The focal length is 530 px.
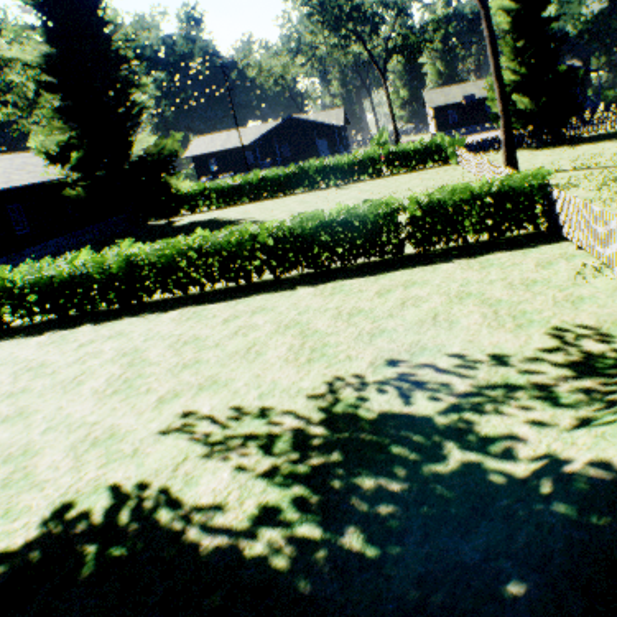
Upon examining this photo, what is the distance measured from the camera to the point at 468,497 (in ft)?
18.9

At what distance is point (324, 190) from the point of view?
38774mm

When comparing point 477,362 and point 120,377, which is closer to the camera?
point 477,362

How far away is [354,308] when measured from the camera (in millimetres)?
12501

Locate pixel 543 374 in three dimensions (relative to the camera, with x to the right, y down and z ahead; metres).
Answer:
(3.57, 0.99, 7.69)

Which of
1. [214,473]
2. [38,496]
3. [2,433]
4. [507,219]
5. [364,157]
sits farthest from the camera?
[364,157]

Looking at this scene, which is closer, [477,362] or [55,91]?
[477,362]

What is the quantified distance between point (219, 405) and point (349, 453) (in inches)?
122

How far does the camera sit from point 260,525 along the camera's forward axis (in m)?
6.30

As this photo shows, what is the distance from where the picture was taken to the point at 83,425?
10067 millimetres

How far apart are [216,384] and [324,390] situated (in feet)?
7.90

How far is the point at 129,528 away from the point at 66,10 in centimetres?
3046

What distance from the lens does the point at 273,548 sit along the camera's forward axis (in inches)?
232

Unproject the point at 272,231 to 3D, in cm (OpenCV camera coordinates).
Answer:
(-103, -234, 1586)

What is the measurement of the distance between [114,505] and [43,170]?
32.0 meters

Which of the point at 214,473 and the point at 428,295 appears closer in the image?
the point at 214,473

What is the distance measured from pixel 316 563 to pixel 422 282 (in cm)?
876

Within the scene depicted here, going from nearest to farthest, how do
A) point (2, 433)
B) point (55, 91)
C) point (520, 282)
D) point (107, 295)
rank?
point (2, 433) → point (520, 282) → point (107, 295) → point (55, 91)

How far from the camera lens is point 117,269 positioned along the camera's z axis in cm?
1697

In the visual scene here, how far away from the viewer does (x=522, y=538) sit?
468 cm

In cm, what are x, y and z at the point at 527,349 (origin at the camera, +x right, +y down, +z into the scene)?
(368, 69, 853)

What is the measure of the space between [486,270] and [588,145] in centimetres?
2484

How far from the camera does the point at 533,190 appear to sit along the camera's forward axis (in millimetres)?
15217
